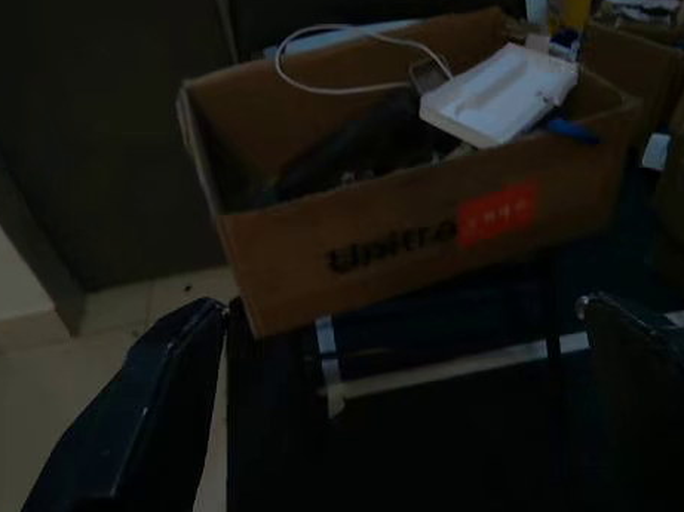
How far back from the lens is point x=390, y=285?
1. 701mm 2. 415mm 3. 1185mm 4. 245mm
1
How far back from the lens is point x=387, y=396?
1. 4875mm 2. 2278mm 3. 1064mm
3
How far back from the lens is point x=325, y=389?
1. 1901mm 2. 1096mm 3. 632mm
2
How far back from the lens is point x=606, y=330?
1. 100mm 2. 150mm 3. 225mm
1
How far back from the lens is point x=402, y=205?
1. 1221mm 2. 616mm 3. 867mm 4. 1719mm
2
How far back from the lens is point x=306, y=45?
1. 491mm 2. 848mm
2
